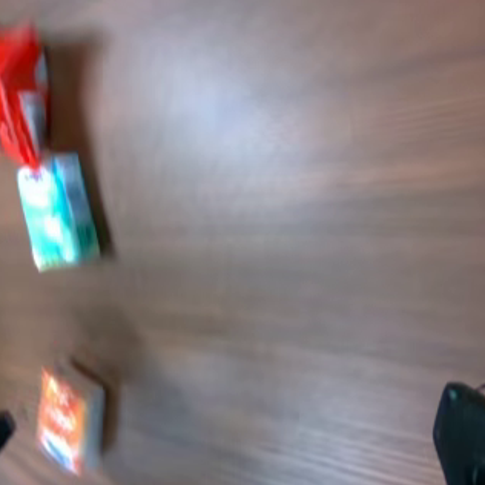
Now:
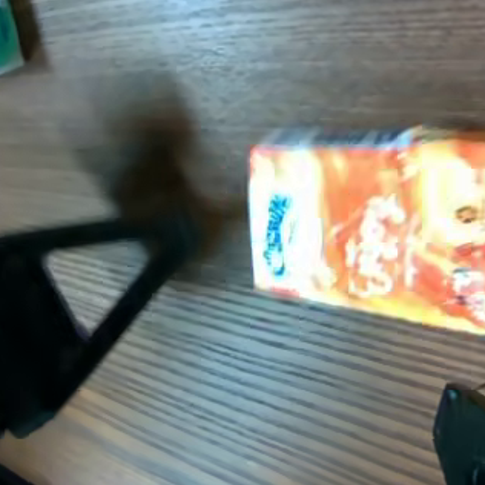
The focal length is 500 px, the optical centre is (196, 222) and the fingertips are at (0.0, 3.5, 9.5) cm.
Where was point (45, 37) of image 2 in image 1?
[115, 240]
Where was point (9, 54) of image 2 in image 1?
[92, 252]
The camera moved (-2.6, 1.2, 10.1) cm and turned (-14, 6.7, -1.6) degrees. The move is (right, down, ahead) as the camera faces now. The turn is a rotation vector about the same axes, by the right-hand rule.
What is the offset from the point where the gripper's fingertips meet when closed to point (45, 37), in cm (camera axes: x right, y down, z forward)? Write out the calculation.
Match in image 1: (115, 240)
Lens distortion: small
Corrected for the turn = (115, 240) rotated by (14, -6.7, 1.6) degrees = (52, 112)
Parallax in y = 112 - 37 = 75 px
Pixels from centre = 112 - 222 = -110 px
Depth = (focal length · move down - pixels from centre · move ahead) / parallax = (500 · 1.2 - (-110) · 10.1) / 75 = (600 - (-1111)) / 75 = 1711 / 75 = 22.8 cm
Right of the camera = (x - centre x) · depth / focal length = (45 - 196) · 22.8 / 500 = -6.9 cm
Down from the camera = (y - centre y) · depth / focal length = (37 - 222) · 22.8 / 500 = -8.4 cm
From the fingertips = (right, down, depth) - fingertips = (-6.9, -8.4, 22.8) - (0.0, 3.5, 9.5) = (-6.9, -11.9, 13.3) cm
Between the fingers? no
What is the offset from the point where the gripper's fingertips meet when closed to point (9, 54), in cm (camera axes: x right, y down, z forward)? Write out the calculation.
Match in image 1: (92, 252)
Lens distortion: small
Corrected for the turn = (92, 252) rotated by (14, -6.7, 1.6) degrees = (28, 124)
Parallax in y = 124 - 54 = 70 px
Pixels from centre = 124 - 222 = -98 px
Depth = (focal length · move down - pixels from centre · move ahead) / parallax = (500 · 1.2 - (-98) · 10.1) / 70 = (600 - (-989.8)) / 70 = 1589.8 / 70 = 22.7 cm
Right of the camera = (x - centre x) · depth / focal length = (9 - 196) · 22.7 / 500 = -8.5 cm
Down from the camera = (y - centre y) · depth / focal length = (54 - 222) · 22.7 / 500 = -7.6 cm
From the fingertips = (right, down, depth) - fingertips = (-8.5, -7.6, 22.7) - (0.0, 3.5, 9.5) = (-8.5, -11.1, 13.2) cm
Between the fingers? no
